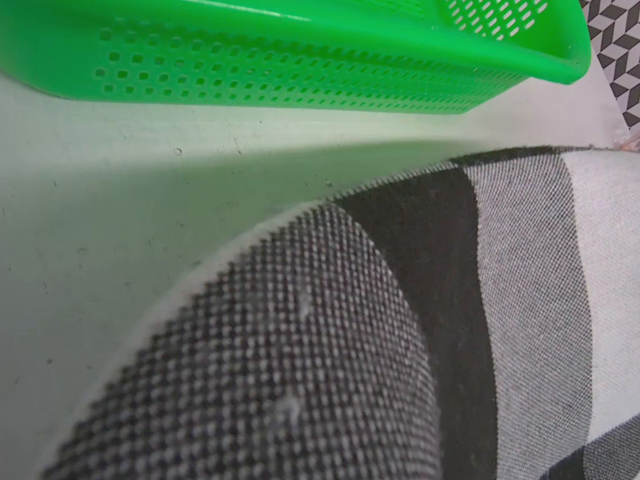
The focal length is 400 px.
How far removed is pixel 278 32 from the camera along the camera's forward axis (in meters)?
0.16

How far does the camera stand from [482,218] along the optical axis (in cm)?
17.1

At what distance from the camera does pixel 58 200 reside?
0.597 feet

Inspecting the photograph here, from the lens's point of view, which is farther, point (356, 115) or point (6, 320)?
point (356, 115)

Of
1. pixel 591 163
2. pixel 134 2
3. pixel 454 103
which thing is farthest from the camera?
pixel 454 103

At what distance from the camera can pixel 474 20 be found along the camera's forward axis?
0.35 metres

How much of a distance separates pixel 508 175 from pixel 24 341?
0.696 ft

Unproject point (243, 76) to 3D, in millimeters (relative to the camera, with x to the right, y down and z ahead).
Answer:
(-37, -77, 209)

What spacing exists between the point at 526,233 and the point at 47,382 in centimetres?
21.0

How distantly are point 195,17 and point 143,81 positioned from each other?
60 mm

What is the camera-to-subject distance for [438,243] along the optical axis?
0.14 metres

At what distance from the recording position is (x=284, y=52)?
195 millimetres

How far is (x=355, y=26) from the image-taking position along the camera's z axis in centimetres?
17.7

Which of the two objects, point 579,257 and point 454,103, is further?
point 454,103

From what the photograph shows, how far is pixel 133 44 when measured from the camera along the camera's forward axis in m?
0.17

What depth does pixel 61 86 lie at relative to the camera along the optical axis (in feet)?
0.61

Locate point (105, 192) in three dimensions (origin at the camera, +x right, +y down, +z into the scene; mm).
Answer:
(-96, -20, 193)

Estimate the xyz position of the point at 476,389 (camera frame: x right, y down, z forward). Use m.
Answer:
(0.063, 0.056, 0.156)

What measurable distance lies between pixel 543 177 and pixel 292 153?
0.14 meters

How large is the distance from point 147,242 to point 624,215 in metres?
0.24

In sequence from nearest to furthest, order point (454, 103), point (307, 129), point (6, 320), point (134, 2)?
point (134, 2)
point (6, 320)
point (307, 129)
point (454, 103)

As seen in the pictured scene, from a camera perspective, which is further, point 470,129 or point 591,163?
point 470,129

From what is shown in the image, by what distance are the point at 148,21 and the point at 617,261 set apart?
0.24 meters
